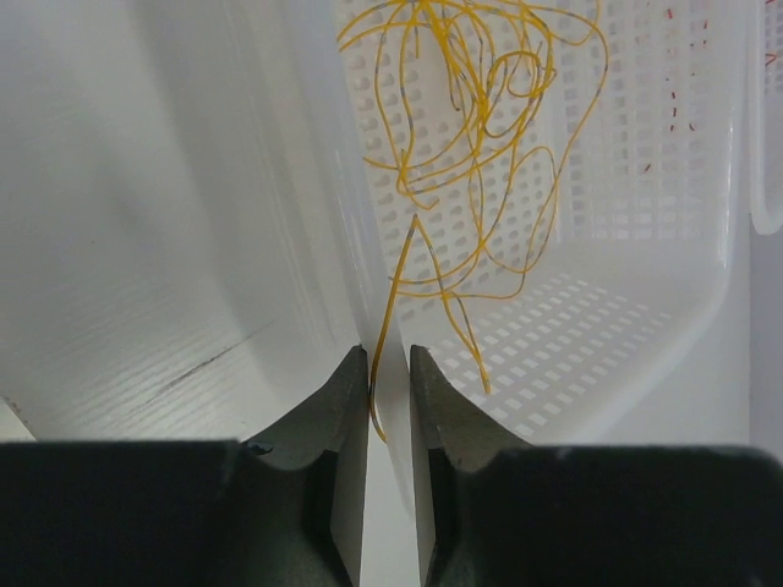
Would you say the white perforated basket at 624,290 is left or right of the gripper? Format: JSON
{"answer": "right"}
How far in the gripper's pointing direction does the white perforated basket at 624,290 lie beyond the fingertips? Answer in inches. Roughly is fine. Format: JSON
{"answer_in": 4}
